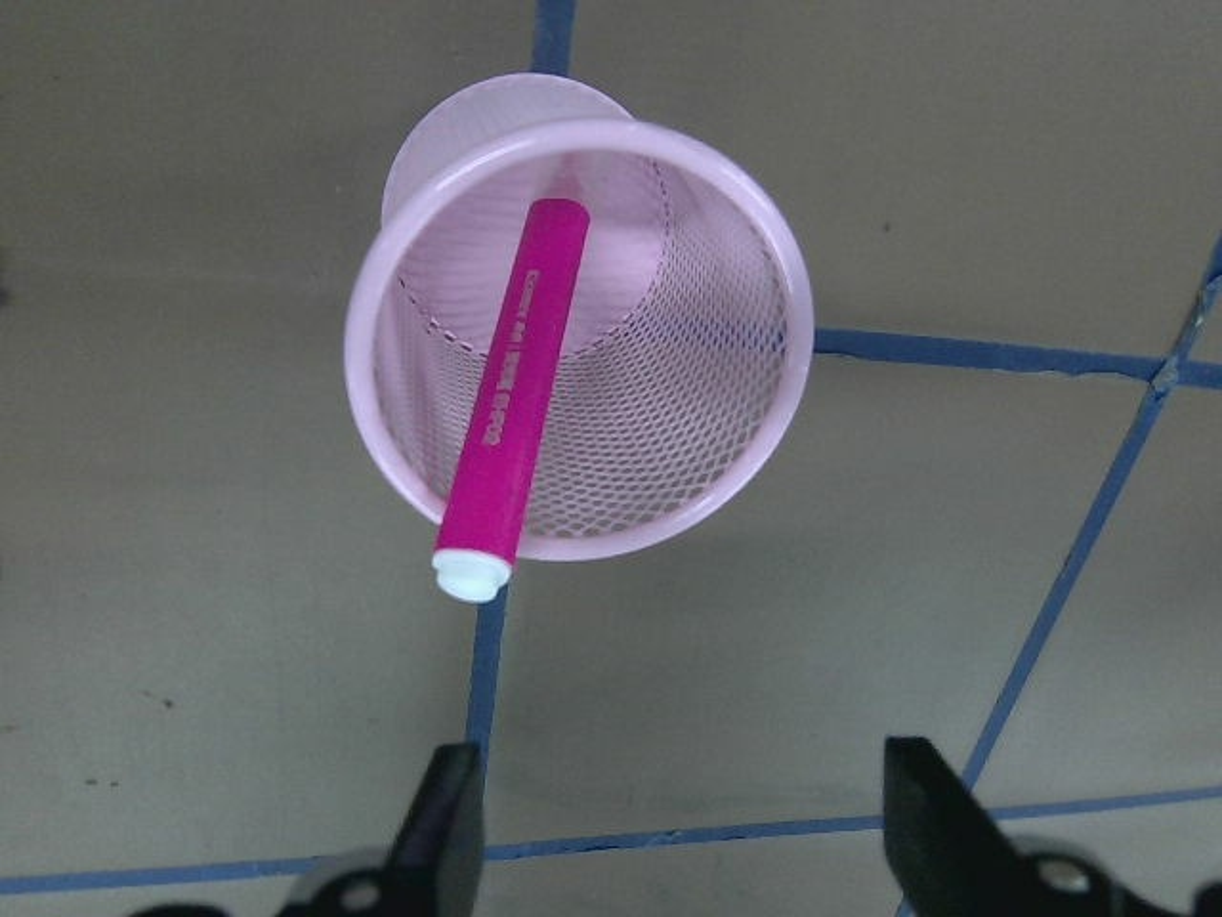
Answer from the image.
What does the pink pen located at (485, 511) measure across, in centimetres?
about 1.4 centimetres
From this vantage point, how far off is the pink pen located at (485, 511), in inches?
about 6.7 inches
